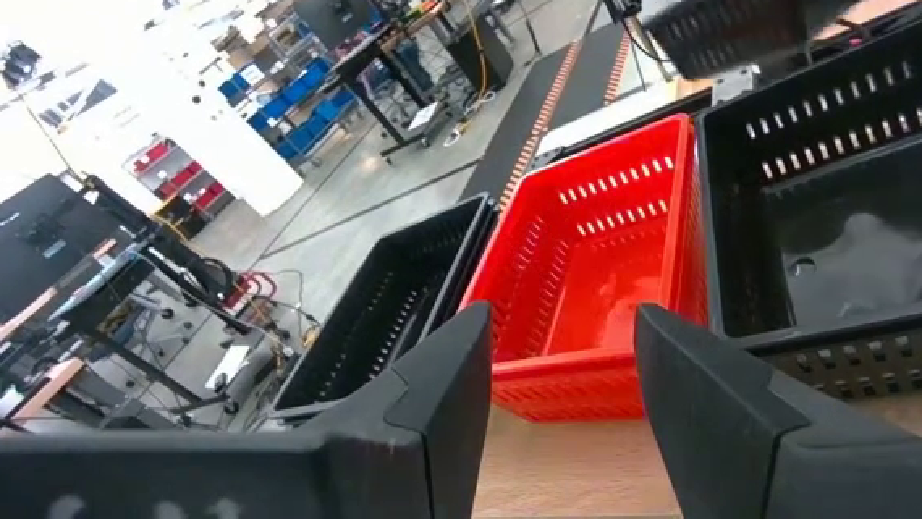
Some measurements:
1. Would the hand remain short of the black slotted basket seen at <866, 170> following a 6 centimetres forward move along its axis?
yes
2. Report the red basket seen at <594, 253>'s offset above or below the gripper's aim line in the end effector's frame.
down: 6.8 centimetres
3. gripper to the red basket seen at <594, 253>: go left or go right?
right
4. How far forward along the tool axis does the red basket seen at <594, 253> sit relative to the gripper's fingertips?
20.8 centimetres
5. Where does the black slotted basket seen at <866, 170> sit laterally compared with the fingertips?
right: 16.1 centimetres
